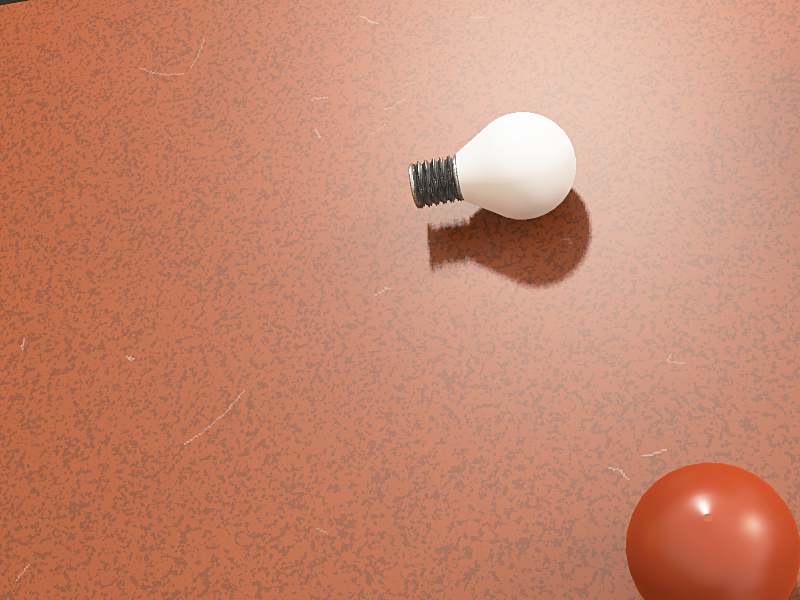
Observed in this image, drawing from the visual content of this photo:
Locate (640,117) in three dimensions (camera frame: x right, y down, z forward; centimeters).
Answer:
(7.1, -5.4, 41.7)

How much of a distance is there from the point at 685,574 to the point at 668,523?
12 mm

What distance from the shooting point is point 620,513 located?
35.7 centimetres

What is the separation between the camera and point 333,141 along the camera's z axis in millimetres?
440

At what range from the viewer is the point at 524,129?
1.270 feet

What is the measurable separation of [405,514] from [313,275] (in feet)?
0.27

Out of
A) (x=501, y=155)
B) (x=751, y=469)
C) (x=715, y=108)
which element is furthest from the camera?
(x=715, y=108)

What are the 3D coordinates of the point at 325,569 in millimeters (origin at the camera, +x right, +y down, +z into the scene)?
(-20, 71, 369)

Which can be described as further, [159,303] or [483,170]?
[159,303]

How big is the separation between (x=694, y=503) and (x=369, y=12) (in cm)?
21.9

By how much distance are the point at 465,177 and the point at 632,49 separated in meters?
0.08

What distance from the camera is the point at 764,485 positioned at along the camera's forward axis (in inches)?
12.60

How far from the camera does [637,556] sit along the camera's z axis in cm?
32.0

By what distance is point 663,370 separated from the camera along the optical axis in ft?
1.23

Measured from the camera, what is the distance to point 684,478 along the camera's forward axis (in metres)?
0.32

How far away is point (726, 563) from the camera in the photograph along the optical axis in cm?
30.7

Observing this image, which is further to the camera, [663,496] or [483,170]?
[483,170]

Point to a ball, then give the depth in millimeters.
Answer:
(712, 537), 308 millimeters
